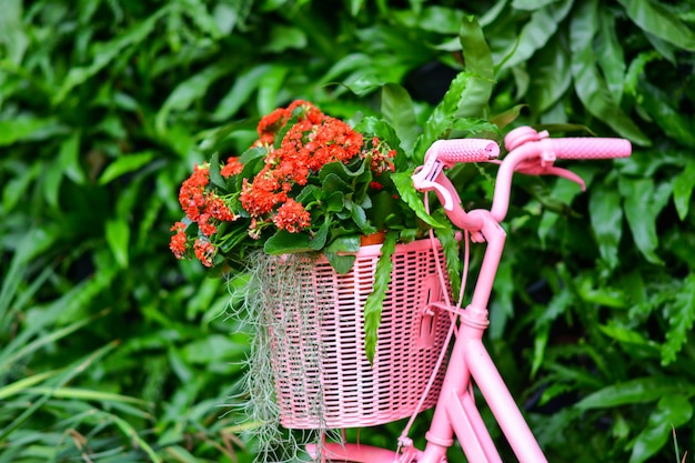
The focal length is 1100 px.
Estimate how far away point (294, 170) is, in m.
1.593
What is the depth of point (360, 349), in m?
1.619
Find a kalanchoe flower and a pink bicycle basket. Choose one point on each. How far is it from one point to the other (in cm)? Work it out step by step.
Kalanchoe flower: at (277, 184), depth ≈ 157.8 cm
Pink bicycle basket: at (338, 342), depth ≈ 162.3 cm
Difference across the image ≈ 24.7 cm
Depth difference = 162.3 - 157.8 = 4.5 cm
Straight-line distance = √(difference across the image² + depth difference²) = √(24.7² + 4.5²) = 25.1 cm
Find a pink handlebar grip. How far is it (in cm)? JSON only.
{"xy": [590, 148], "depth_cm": 163.5}
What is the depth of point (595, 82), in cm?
211.4
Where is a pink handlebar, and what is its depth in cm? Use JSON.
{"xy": [517, 160], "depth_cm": 163.4}
